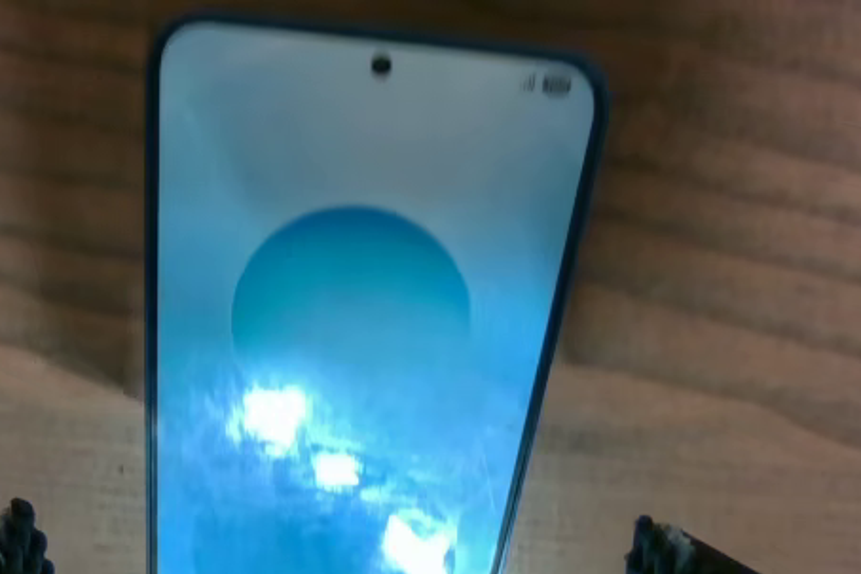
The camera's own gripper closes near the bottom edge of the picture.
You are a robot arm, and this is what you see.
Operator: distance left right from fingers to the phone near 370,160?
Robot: 0.6 centimetres right
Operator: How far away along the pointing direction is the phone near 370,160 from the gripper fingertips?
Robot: Roughly 3.5 centimetres
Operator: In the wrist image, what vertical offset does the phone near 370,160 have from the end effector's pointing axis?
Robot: 5.4 centimetres up
